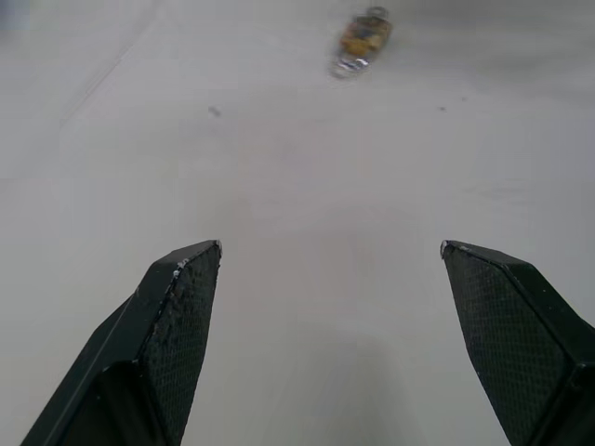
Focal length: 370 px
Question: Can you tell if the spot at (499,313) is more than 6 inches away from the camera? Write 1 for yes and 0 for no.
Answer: 0

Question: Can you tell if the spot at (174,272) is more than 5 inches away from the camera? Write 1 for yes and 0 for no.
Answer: 0

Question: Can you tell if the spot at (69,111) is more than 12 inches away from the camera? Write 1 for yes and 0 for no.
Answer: 0

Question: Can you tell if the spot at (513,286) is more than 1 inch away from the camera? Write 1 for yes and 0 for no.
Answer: 1

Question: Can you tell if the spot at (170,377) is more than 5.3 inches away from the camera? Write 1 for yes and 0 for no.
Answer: 0

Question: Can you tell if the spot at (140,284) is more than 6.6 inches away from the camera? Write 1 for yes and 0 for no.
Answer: 0

